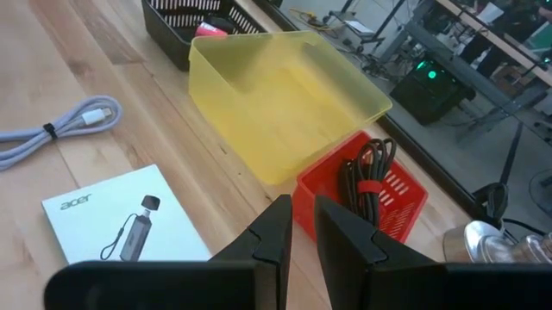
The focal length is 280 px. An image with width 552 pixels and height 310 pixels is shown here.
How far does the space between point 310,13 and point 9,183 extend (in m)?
3.504

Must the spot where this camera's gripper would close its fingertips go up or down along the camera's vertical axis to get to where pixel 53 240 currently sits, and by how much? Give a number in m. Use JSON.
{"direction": "down", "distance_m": 0.042}

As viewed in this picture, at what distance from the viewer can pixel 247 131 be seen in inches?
11.48

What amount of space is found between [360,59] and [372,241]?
3.259 metres

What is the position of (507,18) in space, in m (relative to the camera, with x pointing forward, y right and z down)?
(2.319, 1.931, -1.156)

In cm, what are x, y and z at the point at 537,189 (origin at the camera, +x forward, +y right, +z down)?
(281.9, 265.6, 34.1)

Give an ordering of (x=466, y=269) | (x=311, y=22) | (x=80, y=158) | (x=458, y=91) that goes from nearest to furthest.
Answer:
(x=466, y=269) < (x=80, y=158) < (x=458, y=91) < (x=311, y=22)

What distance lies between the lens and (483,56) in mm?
2458

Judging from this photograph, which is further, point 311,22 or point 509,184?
point 311,22

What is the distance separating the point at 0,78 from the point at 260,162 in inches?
10.01

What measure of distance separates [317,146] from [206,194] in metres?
0.180

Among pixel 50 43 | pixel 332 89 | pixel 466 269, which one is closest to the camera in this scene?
pixel 466 269

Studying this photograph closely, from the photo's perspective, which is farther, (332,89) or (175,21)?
(332,89)

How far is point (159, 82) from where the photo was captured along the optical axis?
13.39 inches

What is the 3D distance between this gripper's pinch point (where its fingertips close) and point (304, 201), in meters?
0.159

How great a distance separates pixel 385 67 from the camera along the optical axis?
9.832ft

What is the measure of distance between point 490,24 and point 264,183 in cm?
302.6

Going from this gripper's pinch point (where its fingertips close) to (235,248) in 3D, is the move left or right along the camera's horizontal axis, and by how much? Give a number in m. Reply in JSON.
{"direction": "left", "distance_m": 0.020}

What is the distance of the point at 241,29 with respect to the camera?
44.2 centimetres

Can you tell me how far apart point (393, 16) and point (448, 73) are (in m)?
0.980

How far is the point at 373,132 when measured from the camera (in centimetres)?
48.6

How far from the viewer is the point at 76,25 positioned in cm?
34.0

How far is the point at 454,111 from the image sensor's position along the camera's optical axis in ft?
9.410

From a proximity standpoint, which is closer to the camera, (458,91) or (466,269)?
(466,269)

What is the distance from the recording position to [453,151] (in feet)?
8.485

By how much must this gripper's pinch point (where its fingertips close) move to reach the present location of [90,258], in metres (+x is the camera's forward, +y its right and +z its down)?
(0.084, -0.141, 0.053)

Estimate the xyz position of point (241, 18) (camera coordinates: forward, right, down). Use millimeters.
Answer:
(439, -55, -218)
